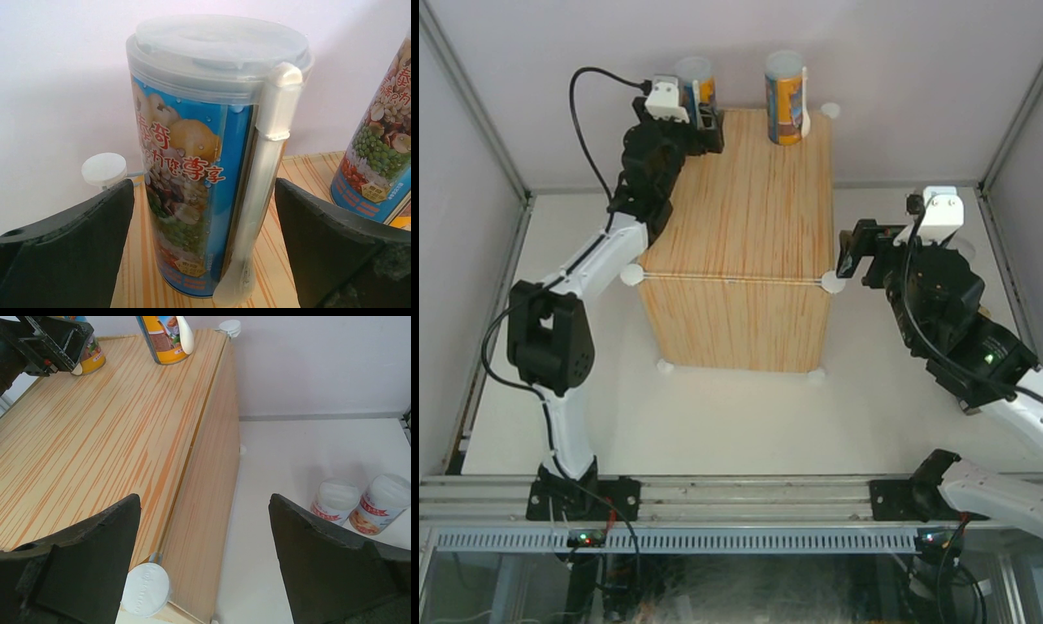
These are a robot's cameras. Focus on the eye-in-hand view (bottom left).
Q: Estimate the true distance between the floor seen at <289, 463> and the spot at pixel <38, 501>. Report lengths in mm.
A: 514 millimeters.
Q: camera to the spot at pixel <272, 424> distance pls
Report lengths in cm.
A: 68.9 centimeters.
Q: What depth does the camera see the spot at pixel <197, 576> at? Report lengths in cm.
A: 30.3 centimeters.
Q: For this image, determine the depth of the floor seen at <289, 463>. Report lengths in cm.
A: 60.6 centimeters.
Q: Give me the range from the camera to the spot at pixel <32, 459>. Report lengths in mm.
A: 294 millimeters.
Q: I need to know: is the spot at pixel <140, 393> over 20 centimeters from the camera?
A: Yes.
